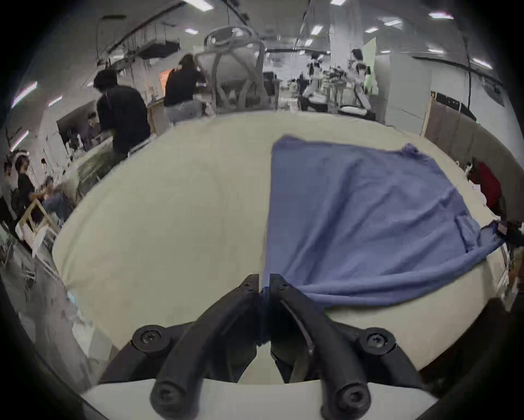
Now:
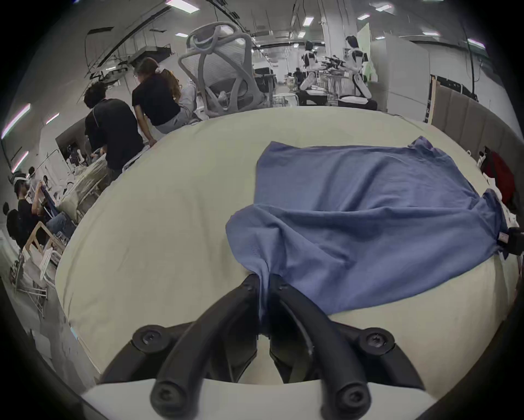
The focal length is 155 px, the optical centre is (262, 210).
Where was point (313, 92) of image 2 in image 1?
[315, 99]
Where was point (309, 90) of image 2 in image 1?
[310, 97]
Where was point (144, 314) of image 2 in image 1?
[169, 263]
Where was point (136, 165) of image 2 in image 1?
[143, 151]
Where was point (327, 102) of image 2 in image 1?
[328, 110]
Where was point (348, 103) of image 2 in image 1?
[348, 113]
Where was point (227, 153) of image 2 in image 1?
[242, 143]
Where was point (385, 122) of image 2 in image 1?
[381, 131]
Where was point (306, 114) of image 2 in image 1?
[309, 119]
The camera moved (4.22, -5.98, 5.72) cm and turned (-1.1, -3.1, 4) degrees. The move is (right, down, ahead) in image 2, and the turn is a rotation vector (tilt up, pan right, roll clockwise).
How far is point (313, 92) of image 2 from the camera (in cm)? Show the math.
Match in image 1: (315, 99)
Lens distortion: too large to triangulate
Depth ≈ 257.1 cm
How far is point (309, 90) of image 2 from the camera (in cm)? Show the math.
Match in image 1: (310, 97)
Lens distortion: too large to triangulate
Depth ≈ 260.8 cm
